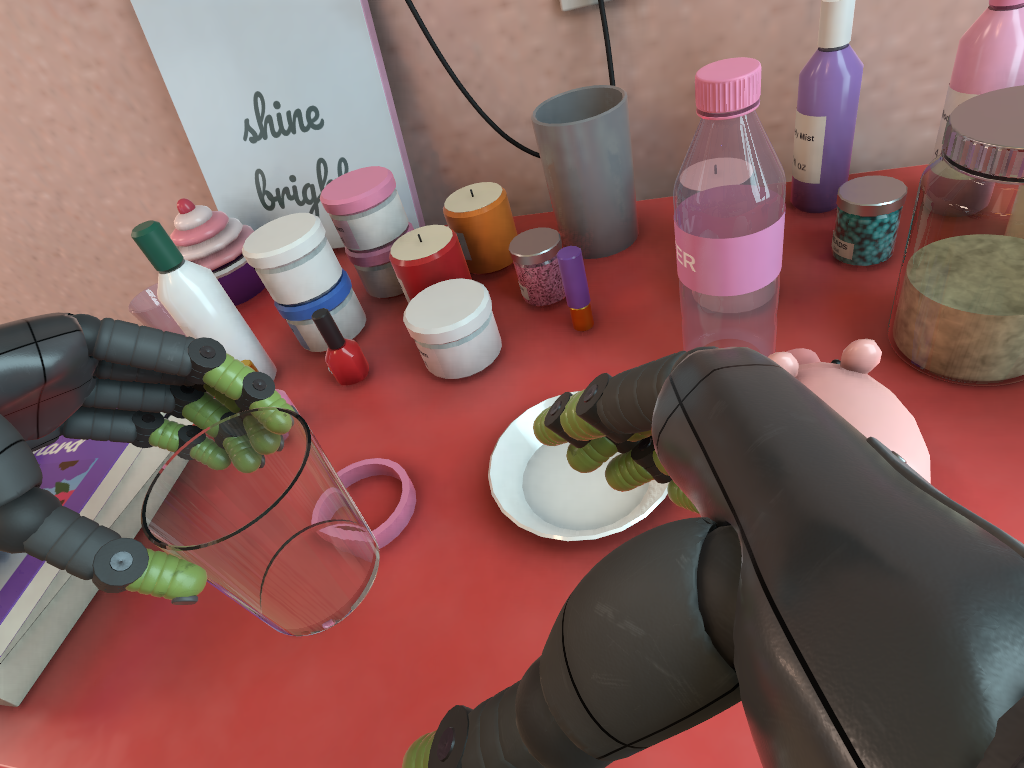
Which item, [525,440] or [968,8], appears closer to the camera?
[525,440]

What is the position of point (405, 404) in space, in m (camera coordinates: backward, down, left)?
(-0.490, 0.017, 0.086)

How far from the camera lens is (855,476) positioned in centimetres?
8.8

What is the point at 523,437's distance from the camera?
413mm

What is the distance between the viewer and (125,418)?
0.942 feet

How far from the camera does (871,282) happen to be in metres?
0.462

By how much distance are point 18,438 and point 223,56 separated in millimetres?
580

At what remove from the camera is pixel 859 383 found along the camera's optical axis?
301 millimetres

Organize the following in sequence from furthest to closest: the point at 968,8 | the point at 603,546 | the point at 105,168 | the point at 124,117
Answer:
the point at 105,168 → the point at 124,117 → the point at 968,8 → the point at 603,546

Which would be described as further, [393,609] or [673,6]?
[673,6]

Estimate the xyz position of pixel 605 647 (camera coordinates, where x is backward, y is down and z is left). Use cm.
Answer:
(-9.8, 4.3, -1.5)

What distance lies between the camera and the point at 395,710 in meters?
0.314

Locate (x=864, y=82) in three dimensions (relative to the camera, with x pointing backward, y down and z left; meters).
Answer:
(-0.570, -0.285, -0.333)

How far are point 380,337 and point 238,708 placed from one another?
1.068 feet

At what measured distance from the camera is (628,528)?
1.177 feet

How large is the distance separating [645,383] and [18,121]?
99.3 cm

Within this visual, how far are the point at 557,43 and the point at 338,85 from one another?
22.8cm

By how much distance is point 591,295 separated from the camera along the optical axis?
537mm

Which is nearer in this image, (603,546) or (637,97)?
(603,546)

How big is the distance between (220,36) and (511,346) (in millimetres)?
463

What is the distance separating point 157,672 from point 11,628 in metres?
0.081

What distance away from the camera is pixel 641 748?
4.11 inches

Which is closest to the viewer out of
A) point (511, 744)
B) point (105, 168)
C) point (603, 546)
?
point (511, 744)
